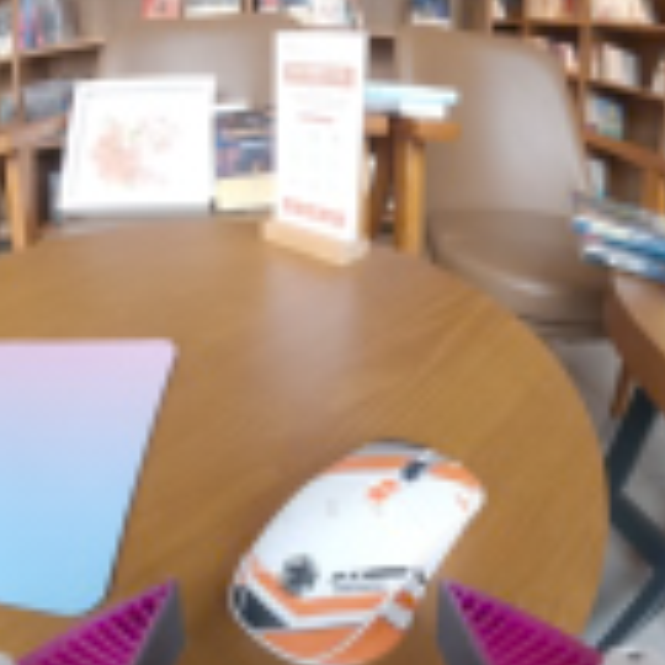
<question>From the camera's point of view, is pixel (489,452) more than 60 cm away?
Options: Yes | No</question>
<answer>No</answer>
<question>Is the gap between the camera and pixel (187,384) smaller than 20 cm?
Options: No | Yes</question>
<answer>No</answer>
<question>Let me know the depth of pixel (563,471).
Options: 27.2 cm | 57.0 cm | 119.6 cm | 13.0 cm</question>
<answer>27.2 cm</answer>
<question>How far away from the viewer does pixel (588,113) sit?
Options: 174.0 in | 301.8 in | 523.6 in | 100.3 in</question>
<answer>100.3 in</answer>
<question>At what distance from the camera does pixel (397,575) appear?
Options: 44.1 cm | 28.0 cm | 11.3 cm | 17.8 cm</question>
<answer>17.8 cm</answer>
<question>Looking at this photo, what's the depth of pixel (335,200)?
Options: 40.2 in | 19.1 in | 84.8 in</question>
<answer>19.1 in</answer>
